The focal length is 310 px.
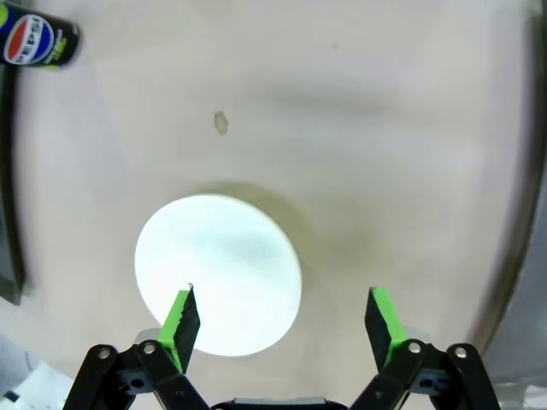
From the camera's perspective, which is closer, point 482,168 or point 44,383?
point 482,168

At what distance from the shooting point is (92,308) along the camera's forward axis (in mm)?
284

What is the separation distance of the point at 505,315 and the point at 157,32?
1.212ft

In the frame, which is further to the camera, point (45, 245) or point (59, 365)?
point (59, 365)

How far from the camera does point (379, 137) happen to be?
0.20 m

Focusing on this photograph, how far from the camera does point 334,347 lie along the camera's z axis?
237 millimetres

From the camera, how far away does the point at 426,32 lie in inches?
6.74

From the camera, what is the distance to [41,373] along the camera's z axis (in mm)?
445

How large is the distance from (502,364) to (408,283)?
14.7cm

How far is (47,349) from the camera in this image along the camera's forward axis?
334mm

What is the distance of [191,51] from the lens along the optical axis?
0.20m

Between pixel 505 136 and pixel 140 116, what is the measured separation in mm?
280

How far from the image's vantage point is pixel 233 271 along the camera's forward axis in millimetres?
182

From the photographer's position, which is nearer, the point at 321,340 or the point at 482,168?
the point at 482,168

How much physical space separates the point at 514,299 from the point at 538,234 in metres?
0.06

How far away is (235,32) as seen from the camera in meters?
0.20

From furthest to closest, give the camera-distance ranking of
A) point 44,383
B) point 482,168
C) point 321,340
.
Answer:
point 44,383, point 321,340, point 482,168

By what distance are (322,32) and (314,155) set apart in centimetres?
8.7

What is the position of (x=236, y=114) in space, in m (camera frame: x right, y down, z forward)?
(-0.027, -0.069, 0.210)

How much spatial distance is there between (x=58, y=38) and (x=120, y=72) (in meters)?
0.07

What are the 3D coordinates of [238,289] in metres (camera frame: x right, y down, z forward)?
(-0.022, 0.048, 0.185)

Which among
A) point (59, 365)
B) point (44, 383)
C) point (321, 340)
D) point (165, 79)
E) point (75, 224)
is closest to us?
point (165, 79)

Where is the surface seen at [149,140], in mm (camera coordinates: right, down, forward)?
(-99, -56, 227)
